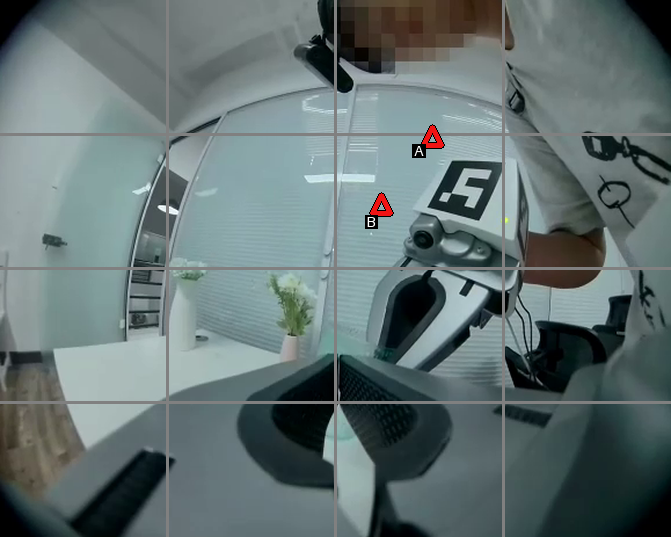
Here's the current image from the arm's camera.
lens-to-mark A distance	69 centimeters
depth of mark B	69 centimeters
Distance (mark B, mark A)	50 centimeters
